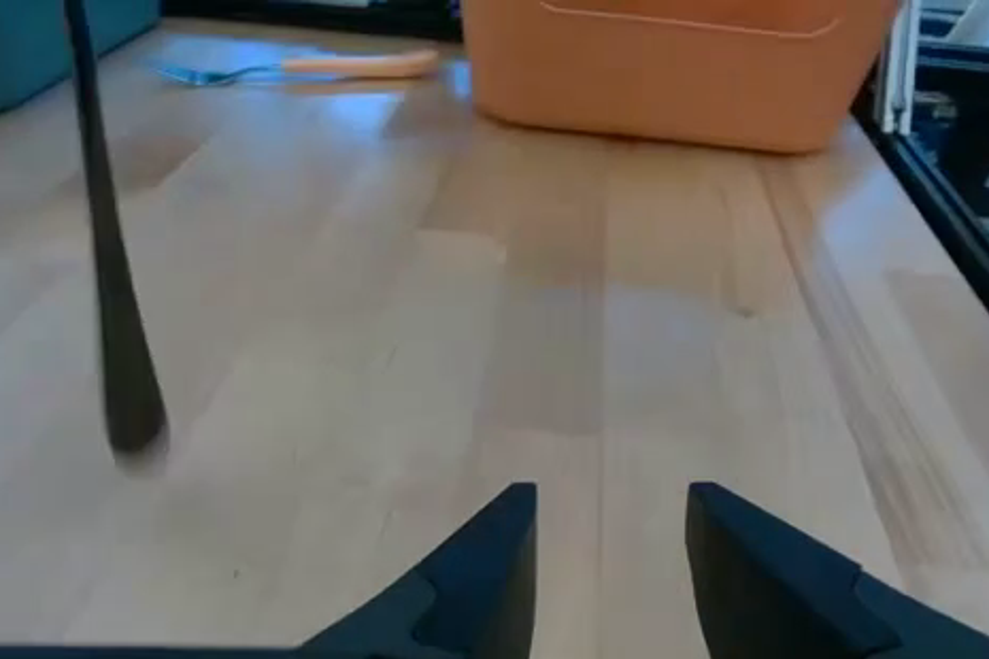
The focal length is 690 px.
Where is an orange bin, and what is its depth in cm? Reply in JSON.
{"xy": [732, 73], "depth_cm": 39.7}
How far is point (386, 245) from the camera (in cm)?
32.9
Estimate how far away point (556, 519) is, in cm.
21.8
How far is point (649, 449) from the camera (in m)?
0.244
